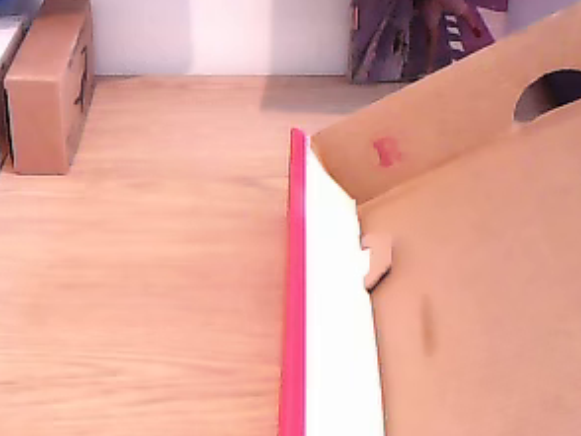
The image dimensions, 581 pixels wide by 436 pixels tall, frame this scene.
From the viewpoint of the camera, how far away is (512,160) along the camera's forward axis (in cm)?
37.6

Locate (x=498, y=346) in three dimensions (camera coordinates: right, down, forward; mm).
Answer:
(69, 43, 302)

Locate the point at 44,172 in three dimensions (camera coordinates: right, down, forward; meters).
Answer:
(-0.133, -0.025, 0.480)

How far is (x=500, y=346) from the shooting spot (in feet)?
0.990

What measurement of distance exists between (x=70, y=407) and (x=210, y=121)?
10.56 inches

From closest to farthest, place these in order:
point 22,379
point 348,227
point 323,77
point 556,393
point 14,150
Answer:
point 556,393 → point 22,379 → point 348,227 → point 14,150 → point 323,77

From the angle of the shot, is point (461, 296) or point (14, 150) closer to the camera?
point (461, 296)

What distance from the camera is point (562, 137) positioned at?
37.0 cm

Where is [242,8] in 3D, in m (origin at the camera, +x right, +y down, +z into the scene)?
(-0.032, -0.135, 0.596)

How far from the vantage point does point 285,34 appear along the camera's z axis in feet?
1.982

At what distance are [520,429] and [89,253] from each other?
0.716ft

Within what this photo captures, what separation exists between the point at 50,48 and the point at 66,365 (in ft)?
0.737

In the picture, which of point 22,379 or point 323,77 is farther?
point 323,77

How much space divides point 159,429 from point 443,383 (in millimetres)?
99

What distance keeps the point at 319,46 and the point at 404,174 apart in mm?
224

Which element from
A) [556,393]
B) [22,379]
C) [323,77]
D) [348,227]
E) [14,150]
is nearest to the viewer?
[556,393]

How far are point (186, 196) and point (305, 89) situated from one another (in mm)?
162

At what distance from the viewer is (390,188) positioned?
41.0 cm

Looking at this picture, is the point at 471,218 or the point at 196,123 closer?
the point at 471,218

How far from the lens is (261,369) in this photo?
13.29 inches

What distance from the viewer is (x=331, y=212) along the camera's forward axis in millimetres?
382

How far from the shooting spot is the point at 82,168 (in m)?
0.486

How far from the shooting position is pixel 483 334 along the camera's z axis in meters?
0.310
